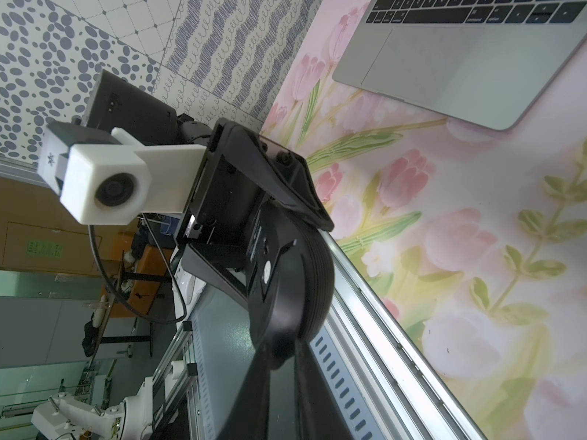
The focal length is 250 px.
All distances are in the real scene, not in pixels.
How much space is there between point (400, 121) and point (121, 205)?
13.50 inches

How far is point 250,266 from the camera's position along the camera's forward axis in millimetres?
157

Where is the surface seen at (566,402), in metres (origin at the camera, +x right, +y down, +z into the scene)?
(0.201, 0.126, 0.197)

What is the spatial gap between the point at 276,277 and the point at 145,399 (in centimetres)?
96.4

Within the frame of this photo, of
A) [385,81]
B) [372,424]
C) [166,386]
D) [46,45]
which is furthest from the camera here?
[166,386]

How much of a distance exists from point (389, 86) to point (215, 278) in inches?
13.75

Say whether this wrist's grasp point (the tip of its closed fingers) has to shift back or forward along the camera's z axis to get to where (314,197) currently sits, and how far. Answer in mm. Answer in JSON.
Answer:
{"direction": "forward", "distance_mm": 66}

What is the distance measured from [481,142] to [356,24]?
1.060ft

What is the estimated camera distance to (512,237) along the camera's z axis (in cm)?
23.6

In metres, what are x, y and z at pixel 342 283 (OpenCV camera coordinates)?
(0.069, 0.086, 0.364)

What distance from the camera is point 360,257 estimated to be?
0.350 metres

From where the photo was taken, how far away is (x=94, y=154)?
109 millimetres

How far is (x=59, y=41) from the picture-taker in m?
0.443

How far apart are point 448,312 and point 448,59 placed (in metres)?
0.271

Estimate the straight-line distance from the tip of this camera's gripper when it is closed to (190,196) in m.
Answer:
0.134

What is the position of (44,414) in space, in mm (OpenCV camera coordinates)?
(-693, 502, 654)

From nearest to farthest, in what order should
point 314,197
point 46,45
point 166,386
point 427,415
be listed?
point 314,197 → point 427,415 → point 46,45 → point 166,386

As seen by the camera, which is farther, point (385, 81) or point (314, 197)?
point (385, 81)

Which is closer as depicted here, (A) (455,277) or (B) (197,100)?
(A) (455,277)

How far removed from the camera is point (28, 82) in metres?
0.454

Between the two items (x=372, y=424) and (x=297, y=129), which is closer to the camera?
(x=372, y=424)

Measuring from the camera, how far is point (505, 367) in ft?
0.735

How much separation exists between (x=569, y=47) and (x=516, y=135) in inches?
2.86

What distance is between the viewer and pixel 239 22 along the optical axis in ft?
1.802

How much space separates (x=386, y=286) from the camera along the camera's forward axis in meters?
0.313

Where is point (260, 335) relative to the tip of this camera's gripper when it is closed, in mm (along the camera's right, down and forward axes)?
(-10, 0, 16)

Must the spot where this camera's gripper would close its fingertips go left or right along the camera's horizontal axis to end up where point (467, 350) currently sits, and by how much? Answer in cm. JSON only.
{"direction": "right", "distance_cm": 16.8}
